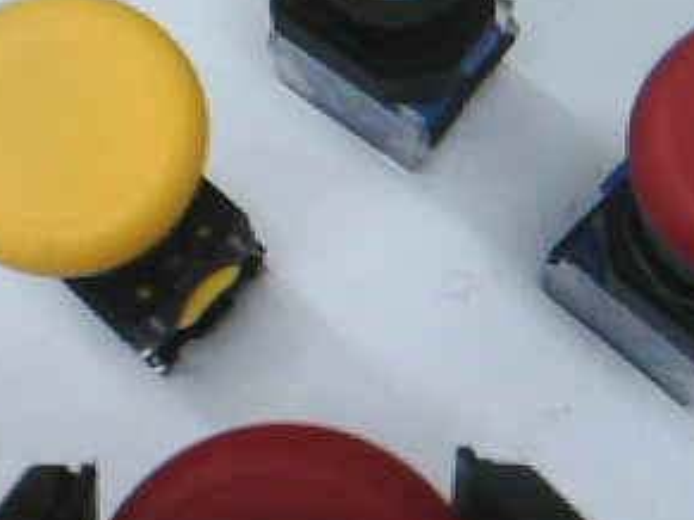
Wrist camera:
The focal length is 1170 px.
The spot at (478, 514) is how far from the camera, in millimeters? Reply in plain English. Relative to the camera, the spot at (478, 514) sits at a depth of 118mm.
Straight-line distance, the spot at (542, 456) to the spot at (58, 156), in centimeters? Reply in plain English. The Euclidean distance from the spot at (542, 456) to the spot at (58, 156) measures 10.9cm.
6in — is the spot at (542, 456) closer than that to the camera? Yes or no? no
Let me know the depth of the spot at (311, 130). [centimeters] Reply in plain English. Measured from the camera, the spot at (311, 130) is 22.9cm away.
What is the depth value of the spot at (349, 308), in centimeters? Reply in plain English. The distance between the lens and the spot at (349, 308) is 22.0cm.
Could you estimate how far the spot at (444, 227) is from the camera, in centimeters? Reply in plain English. The depth of the spot at (444, 227) is 22.4cm.
